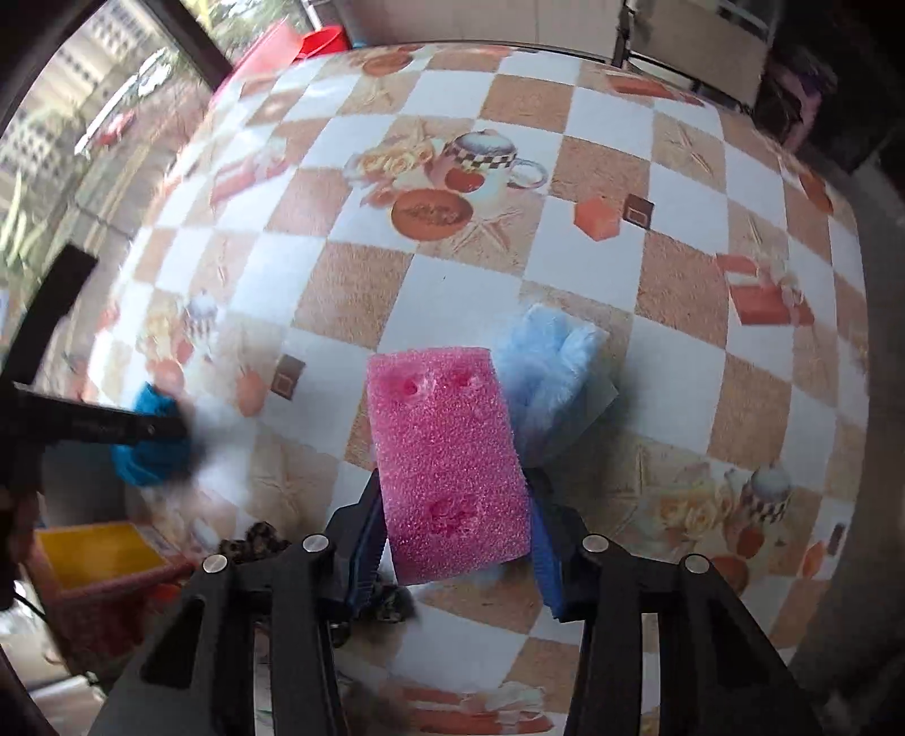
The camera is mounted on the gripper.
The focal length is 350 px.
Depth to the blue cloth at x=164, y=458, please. Roughly 17.8 cm.
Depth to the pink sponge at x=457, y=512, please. Roughly 9.4 cm.
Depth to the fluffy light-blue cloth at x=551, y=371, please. Roughly 13.6 cm.
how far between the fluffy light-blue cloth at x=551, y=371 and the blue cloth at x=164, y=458 Roughly 25.4 cm.
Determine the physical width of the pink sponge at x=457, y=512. Roughly 4.0 cm.
